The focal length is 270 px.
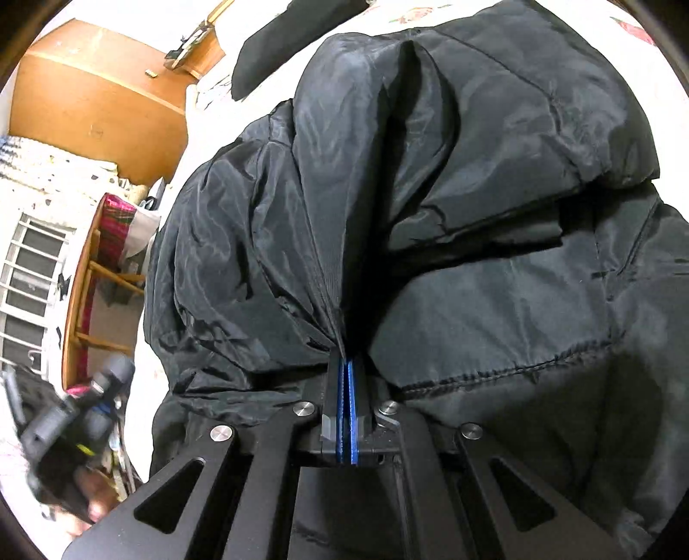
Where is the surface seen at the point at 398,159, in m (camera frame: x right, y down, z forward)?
(0.024, -0.055, 0.101)

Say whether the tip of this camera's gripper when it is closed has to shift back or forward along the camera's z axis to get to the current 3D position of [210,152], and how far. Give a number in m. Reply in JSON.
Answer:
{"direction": "forward", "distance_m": 0.515}

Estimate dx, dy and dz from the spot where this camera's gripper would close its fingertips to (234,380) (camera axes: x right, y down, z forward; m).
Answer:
(-0.063, 0.016, 0.008)

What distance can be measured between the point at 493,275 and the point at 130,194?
6.221 ft

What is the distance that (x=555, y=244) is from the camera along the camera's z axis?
79 mm

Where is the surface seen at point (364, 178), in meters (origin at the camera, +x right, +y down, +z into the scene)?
(0.008, -0.044, 0.098)

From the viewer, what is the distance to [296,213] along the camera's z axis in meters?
0.122

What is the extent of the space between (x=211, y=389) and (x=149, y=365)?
55.4 centimetres

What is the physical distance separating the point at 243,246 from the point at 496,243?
0.121 m

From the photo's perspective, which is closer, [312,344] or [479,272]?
[479,272]

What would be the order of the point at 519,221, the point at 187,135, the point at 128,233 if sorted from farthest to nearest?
the point at 187,135 > the point at 128,233 > the point at 519,221

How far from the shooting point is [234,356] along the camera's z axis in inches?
5.22

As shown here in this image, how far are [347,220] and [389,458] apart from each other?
85 millimetres

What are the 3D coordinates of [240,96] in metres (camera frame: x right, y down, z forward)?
(-0.320, -0.602, 0.622)

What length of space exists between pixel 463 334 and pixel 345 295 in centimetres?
5.0

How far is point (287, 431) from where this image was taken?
67 mm

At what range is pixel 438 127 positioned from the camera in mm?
91

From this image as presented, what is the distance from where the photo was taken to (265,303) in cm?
13.0

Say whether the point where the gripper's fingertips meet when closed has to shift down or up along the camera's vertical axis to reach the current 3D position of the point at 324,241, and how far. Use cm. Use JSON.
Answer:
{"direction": "up", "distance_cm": 5.6}

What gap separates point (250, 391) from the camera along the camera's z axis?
134mm

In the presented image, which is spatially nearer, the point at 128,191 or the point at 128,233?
the point at 128,233

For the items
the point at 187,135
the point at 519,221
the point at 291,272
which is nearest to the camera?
the point at 519,221

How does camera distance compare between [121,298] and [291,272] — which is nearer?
[291,272]

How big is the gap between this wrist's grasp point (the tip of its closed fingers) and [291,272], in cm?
5.2

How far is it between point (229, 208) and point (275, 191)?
3.3 centimetres

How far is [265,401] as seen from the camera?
0.128m

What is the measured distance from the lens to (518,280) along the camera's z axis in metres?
0.088
